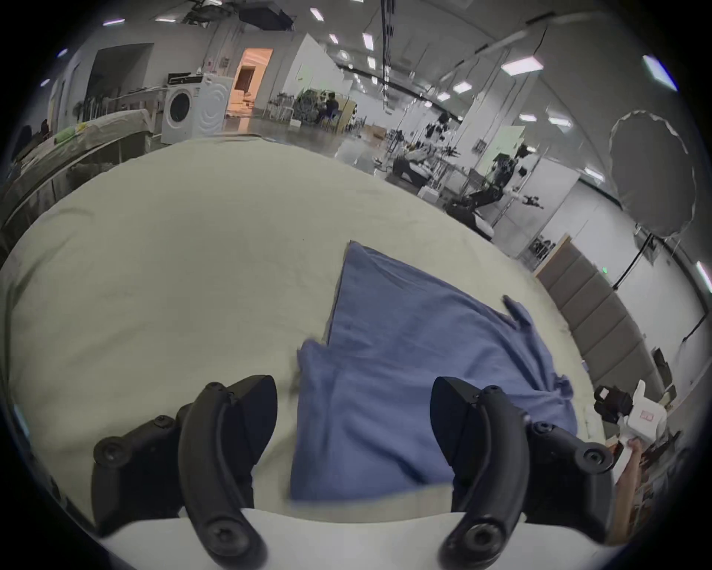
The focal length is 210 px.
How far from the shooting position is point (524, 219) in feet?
7.715

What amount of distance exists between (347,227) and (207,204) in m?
0.267

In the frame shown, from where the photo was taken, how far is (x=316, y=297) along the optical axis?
0.825 feet

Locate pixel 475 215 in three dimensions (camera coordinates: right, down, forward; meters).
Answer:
(1.495, -0.877, 2.264)

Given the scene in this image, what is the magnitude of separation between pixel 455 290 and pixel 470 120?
21.325 ft

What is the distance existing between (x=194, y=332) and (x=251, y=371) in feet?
0.223

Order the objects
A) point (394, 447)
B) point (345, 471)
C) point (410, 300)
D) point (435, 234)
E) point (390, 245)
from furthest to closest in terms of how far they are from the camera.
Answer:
1. point (435, 234)
2. point (390, 245)
3. point (410, 300)
4. point (394, 447)
5. point (345, 471)

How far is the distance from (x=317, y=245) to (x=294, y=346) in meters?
0.179

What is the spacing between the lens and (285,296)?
0.233 meters

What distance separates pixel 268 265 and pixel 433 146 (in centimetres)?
404.2

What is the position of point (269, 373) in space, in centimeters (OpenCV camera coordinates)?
(-7.7, 7.7, 16.7)

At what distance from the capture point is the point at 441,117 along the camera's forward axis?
285.8 centimetres

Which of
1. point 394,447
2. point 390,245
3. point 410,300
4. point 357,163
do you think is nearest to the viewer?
point 394,447

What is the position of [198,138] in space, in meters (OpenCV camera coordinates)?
(-0.622, -0.586, 0.540)

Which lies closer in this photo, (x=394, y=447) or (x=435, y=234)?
(x=394, y=447)

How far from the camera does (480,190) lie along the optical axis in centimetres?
222.2

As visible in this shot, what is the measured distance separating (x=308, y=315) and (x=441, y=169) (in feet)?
14.768

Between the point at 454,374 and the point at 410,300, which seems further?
the point at 410,300

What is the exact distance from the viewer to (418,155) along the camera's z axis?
131.83 inches

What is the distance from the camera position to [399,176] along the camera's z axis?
3.563m

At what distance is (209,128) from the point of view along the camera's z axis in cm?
158.8

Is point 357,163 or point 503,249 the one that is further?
point 357,163

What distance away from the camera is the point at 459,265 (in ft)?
1.699
